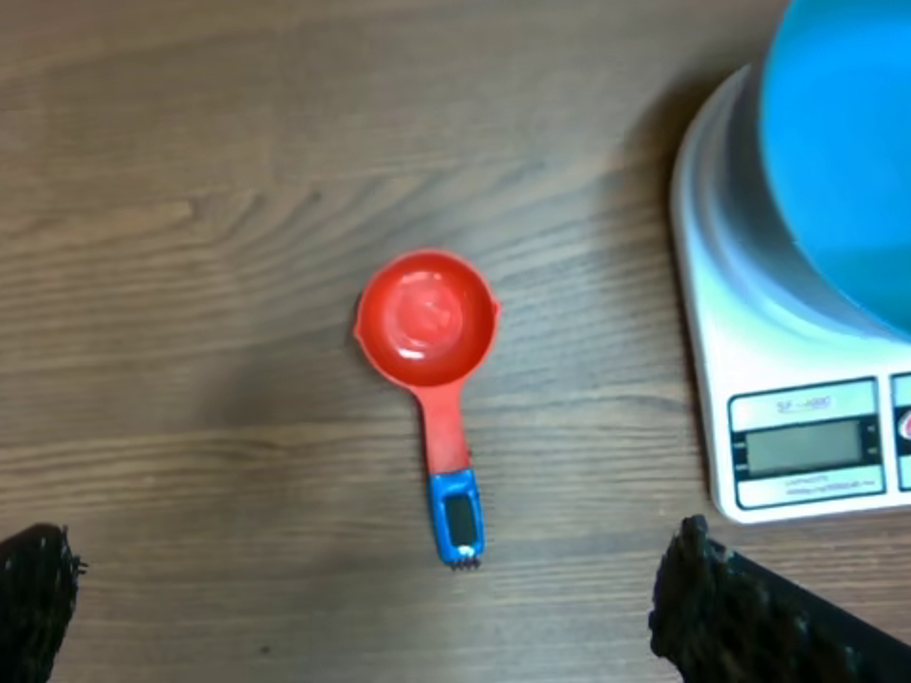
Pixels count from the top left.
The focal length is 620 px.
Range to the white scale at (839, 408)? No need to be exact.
I'd say 281 millimetres.
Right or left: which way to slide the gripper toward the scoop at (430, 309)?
Hmm, right.
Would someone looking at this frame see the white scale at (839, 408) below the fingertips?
No.
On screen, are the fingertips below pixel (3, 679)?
No.
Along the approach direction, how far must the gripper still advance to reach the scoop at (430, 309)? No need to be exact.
210 millimetres forward.
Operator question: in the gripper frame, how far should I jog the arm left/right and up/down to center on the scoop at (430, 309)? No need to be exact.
The sideways and vertical offset from the gripper's axis to the scoop at (430, 309) is 28 millimetres right and 48 millimetres down.
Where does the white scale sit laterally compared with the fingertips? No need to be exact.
Something like 214 millimetres right.
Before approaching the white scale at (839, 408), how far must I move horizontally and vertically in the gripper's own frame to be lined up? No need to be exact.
The gripper should go 214 millimetres right and 79 millimetres down.
